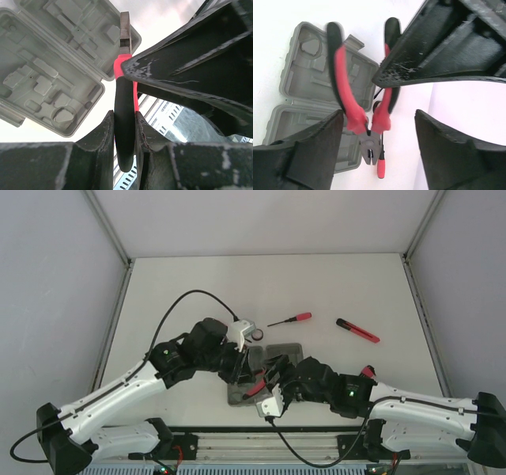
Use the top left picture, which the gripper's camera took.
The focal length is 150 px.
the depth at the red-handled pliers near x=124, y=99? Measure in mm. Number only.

132

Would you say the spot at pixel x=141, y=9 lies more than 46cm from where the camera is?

No.

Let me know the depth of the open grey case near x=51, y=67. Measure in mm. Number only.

263

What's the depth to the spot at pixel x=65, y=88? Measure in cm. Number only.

28.2

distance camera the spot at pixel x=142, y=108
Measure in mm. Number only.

372

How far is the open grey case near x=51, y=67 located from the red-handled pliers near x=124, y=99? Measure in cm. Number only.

19.1

